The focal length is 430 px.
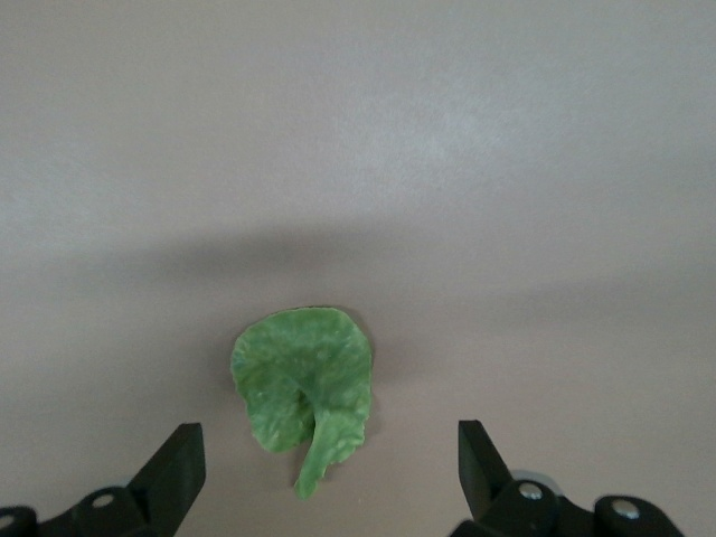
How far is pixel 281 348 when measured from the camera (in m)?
0.302

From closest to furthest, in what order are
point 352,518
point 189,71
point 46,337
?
1. point 189,71
2. point 46,337
3. point 352,518

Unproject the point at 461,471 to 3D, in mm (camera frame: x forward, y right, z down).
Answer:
(146, 34, 68)

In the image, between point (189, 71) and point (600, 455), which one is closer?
point (189, 71)

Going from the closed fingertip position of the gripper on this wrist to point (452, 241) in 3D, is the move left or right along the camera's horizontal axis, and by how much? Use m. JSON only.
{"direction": "right", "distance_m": 0.075}

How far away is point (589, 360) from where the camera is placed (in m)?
0.318

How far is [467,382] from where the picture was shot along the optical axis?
323mm

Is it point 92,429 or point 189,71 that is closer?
point 189,71

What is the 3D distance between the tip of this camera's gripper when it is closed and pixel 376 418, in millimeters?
172

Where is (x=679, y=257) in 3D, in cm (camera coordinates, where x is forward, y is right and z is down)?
(30.4, 22.6, -0.9)

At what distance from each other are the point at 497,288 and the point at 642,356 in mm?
122

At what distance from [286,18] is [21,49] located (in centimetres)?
17.3

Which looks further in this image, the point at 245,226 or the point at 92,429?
the point at 92,429

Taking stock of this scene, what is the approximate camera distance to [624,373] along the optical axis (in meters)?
0.320

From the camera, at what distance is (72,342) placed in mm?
314

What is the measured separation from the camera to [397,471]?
13.14 inches

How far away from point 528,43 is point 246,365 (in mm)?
288

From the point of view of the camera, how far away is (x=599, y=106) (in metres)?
0.286

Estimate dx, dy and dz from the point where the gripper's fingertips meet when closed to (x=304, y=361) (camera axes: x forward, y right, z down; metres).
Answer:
(0.139, -0.028, 0.004)

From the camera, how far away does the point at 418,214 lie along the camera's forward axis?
0.987 feet

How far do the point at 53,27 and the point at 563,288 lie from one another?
1.254 feet

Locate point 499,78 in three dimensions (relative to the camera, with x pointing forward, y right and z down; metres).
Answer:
(0.282, 0.091, -0.125)

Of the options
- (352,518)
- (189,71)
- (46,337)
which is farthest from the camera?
(352,518)

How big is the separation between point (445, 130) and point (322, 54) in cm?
9.4

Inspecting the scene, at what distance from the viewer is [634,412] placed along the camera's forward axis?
32.6 centimetres

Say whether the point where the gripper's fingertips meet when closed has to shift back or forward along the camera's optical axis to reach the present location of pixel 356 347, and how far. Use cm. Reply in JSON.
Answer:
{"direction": "forward", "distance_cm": 14.0}

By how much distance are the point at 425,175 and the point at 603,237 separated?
0.133 meters
